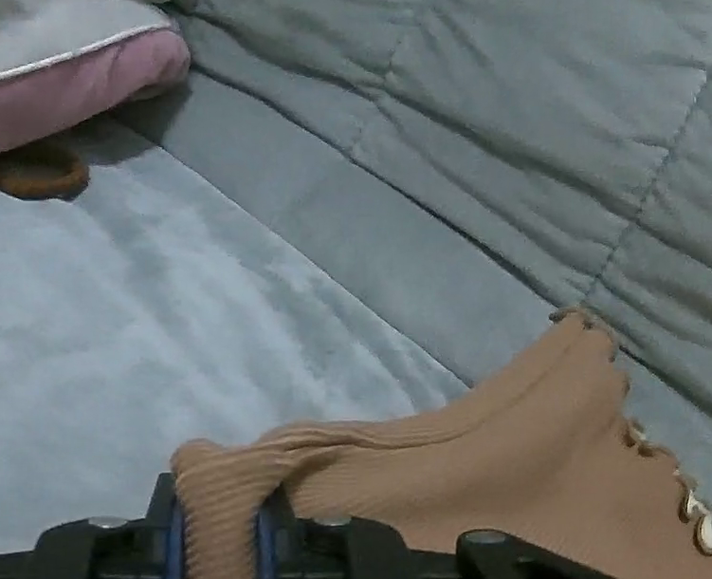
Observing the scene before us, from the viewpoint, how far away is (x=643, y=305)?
295 millimetres

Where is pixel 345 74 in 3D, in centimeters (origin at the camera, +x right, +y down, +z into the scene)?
(-0.3, -10.9, 35.1)

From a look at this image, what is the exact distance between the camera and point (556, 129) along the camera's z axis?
0.993ft

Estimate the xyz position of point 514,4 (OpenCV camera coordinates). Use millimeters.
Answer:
(77, -131, 306)

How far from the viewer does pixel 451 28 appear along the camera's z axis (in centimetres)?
32.1

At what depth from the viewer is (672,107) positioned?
0.917 ft

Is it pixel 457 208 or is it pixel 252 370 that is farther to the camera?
pixel 457 208

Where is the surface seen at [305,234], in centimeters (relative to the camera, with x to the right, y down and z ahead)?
(-2.5, -2.7, 35.6)

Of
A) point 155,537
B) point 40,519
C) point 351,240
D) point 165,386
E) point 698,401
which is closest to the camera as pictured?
point 155,537

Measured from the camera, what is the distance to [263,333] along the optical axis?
0.289m

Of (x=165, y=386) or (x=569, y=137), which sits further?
(x=569, y=137)

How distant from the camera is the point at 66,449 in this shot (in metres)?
0.194

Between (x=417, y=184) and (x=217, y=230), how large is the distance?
0.322 feet

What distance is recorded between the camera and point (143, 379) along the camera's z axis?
0.235 m

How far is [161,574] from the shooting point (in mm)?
94

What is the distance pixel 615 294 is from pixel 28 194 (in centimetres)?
26.3

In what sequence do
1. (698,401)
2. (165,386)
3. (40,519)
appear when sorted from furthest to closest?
(698,401) > (165,386) > (40,519)

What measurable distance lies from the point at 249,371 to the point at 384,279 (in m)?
0.099

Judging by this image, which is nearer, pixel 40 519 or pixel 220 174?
pixel 40 519

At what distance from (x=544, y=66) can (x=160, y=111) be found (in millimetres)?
209

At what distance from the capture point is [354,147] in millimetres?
352

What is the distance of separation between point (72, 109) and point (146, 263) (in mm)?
85

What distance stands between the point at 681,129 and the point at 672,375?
10.5cm
